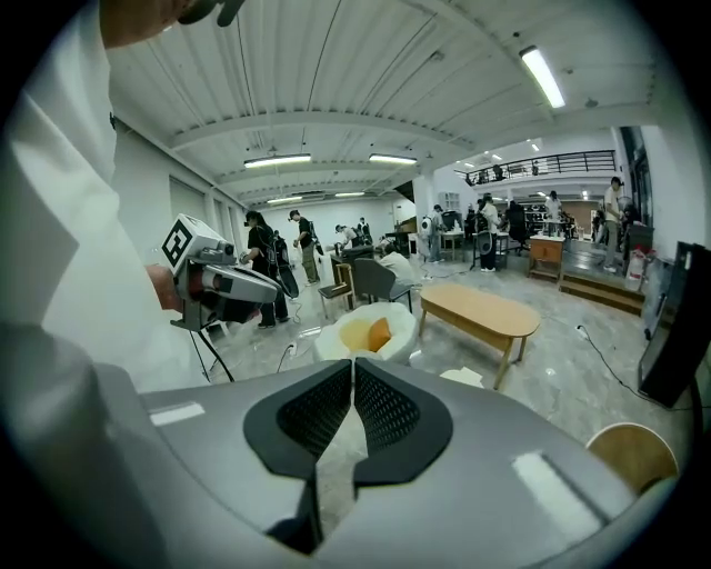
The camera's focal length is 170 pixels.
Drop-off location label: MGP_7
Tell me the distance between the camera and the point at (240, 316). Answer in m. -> Close to 0.23 m.
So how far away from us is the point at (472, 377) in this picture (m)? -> 0.61 m from the camera.
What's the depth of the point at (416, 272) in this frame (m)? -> Around 3.54 m.
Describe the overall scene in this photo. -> A fisheye view shows a large indoor space with a white ceiling, long ceiling lights and a shiny grey floor. Several people are standing or working around furniture. A pair of dark gripper fingers is at the bottom, and another handheld device is on the left.
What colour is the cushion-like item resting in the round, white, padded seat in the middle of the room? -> Orange
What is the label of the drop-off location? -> MGP_7
